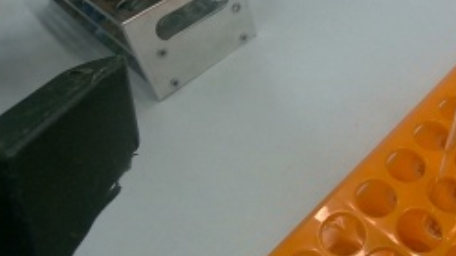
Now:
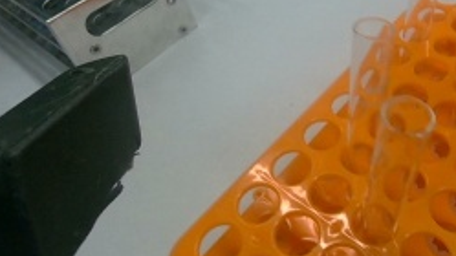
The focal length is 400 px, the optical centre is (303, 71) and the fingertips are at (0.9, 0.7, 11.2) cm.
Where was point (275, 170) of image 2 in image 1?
[358, 200]
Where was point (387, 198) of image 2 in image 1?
out of view
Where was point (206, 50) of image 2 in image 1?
[266, 60]
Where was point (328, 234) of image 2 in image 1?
out of view
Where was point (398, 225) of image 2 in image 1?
out of view
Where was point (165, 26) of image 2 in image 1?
[228, 33]
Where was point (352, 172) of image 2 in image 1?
[441, 209]
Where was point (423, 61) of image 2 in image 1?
out of view
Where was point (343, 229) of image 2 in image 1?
out of view
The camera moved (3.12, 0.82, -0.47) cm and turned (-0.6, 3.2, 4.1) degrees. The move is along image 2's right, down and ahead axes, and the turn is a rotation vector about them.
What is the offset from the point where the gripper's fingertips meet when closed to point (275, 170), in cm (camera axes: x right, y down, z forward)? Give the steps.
Match in image 1: (358, 200)
Lens distortion: small
With the camera's turn undone = (358, 200) rotated by (0.6, -3.2, -4.1) degrees = (344, 191)
Parallax in x = 344 - 275 = 69 px
Pixels from centre = 344 - 303 = 41 px
Depth = (focal length · move right - pixels from centre · move ahead) / parallax = (400 · 3.12 - 41 · (-0.47)) / 69 = (1248 - (-19.27)) / 69 = 1267.27 / 69 = 18.4 cm
Right of the camera = (x - centre x) · depth / focal length = (275 - 303) · 18.4 / 400 = -1.3 cm
Down from the camera = (y - centre y) · depth / focal length = (170 - 71) · 18.4 / 400 = 4.6 cm
From the fingertips = (right, down, depth) - fingertips = (-1.3, 4.6, 18.4) - (0.9, 0.7, 11.2) = (-2.2, 3.9, 7.2) cm
Would the fingertips close on that exact spot? no
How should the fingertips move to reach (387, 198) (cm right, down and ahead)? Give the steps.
Match in image 1: out of view, so can't triangulate
Depth ≈ 13.5 cm
Right of the camera = (x - centre x) · depth / focal length = (387 - 303) · 13.5 / 400 = 2.8 cm
Down from the camera = (y - centre y) · depth / focal length = (198 - 71) · 13.5 / 400 = 4.3 cm
From the fingertips = (right, down, depth) - fingertips = (2.8, 4.3, 13.5) - (0.9, 0.7, 11.2) = (1.9, 3.6, 2.3) cm
Would the fingertips close on that exact spot? no
